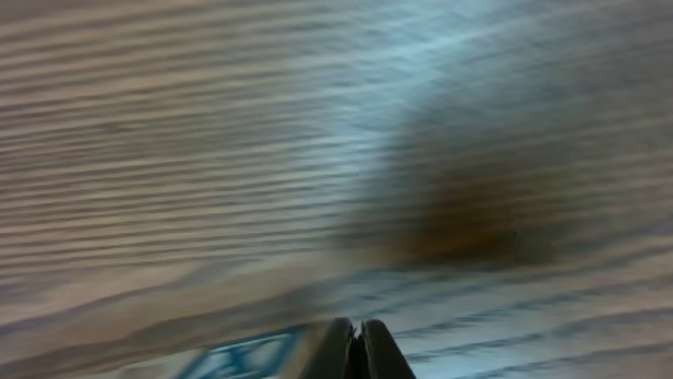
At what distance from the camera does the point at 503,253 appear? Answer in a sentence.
In this image, the depth of the point at 503,253 is roughly 12.7 centimetres.
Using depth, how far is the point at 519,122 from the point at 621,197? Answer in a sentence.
In the real scene, the point at 519,122 and the point at 621,197 are separated by 3.2 centimetres, point to point.
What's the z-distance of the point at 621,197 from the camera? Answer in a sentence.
The camera sees the point at 621,197 at a depth of 11.9 centimetres.
